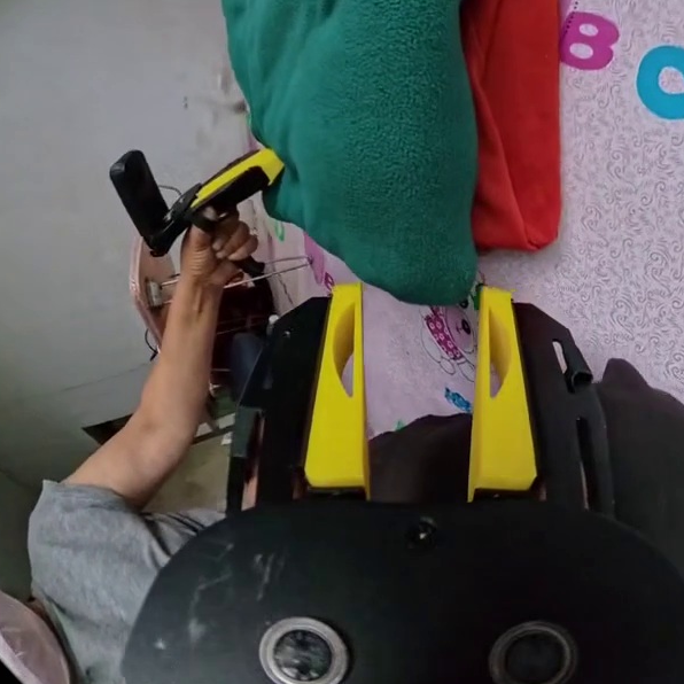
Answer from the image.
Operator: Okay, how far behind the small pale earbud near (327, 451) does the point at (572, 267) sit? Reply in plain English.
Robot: I don't see the small pale earbud anywhere in the frame.
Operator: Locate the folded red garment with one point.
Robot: (515, 65)
